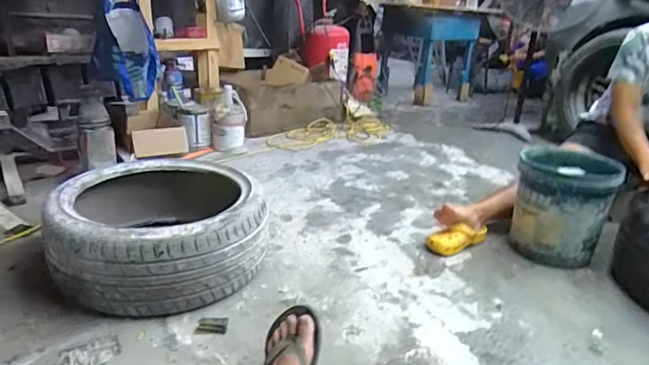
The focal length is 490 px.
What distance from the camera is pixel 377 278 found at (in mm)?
1415

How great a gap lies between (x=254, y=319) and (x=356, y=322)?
256 mm

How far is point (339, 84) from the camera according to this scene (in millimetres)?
2906

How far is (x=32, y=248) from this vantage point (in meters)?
1.41

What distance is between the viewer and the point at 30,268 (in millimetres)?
1315

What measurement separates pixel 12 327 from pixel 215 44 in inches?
71.98

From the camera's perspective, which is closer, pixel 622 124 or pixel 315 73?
pixel 622 124

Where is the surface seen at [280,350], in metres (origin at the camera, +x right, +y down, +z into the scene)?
(-0.084, 0.320, 0.927)

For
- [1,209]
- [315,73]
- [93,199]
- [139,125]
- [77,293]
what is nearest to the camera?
[77,293]

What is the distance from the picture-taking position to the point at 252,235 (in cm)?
128.5

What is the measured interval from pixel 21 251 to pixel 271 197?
0.85 metres

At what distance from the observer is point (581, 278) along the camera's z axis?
4.827 feet

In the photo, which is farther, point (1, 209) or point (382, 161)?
point (382, 161)

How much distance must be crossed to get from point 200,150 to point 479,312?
1.59 metres

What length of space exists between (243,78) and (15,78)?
1.17 meters

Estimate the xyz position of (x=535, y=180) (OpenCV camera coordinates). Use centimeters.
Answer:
(64.1, -0.5, 147.3)

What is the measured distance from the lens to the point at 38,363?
40.68 inches

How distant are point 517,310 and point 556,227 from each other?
1.064 ft

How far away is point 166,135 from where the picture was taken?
2.26 m

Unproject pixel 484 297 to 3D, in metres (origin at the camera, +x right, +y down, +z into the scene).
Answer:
(0.446, 0.319, 1.353)

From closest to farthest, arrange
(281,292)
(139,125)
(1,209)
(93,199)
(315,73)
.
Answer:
(281,292)
(93,199)
(1,209)
(139,125)
(315,73)

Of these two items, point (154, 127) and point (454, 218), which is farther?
point (154, 127)

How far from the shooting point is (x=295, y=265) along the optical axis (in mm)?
1469
